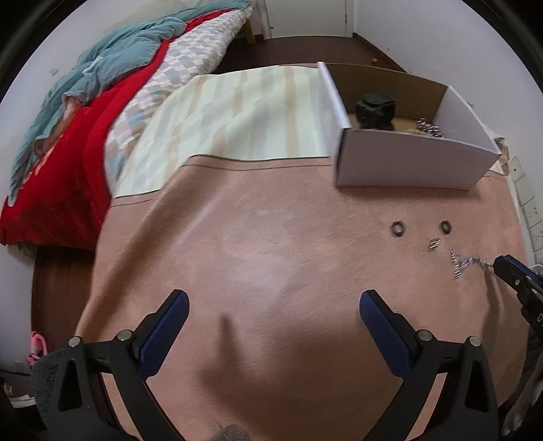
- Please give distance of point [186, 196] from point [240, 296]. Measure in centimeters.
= 10.2
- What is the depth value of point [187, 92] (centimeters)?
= 28.2
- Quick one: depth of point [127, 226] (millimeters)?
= 191
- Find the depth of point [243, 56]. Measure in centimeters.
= 126.9
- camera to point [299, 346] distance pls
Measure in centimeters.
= 13.4
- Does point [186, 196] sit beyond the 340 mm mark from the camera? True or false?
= False.
